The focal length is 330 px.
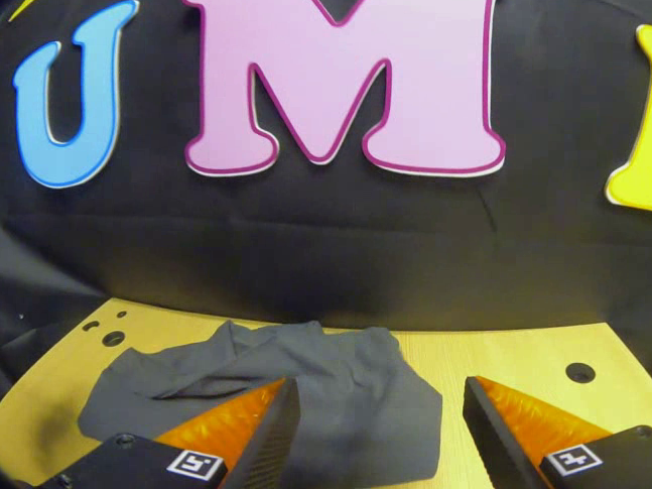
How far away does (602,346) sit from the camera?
1.249 feet

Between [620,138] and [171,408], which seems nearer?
[620,138]

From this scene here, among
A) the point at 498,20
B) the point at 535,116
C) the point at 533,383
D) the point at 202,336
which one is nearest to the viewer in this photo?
the point at 498,20

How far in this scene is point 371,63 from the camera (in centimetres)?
27.1

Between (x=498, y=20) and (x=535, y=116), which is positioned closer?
(x=498, y=20)

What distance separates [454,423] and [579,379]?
0.716 ft

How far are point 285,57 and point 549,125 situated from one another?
29.4 cm

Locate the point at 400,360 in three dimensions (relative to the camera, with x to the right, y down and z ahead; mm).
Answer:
(105, 194, 437)

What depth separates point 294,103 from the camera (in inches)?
12.20

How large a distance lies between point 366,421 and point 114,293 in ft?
2.176

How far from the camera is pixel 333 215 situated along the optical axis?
1.295 feet

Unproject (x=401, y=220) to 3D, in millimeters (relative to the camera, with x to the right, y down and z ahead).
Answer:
(91, -33, 382)

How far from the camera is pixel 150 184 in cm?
41.2

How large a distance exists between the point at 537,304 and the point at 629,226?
0.701ft

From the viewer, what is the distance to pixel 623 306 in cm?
40.1

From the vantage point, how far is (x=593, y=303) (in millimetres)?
414

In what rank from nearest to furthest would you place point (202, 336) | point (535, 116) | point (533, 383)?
point (535, 116) → point (533, 383) → point (202, 336)

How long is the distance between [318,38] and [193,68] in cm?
15.2

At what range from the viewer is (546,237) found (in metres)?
0.354

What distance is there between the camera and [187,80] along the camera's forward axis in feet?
1.024

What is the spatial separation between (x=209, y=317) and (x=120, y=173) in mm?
364

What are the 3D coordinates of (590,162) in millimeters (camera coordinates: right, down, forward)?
(307, -114, 276)

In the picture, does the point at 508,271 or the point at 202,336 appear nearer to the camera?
the point at 508,271
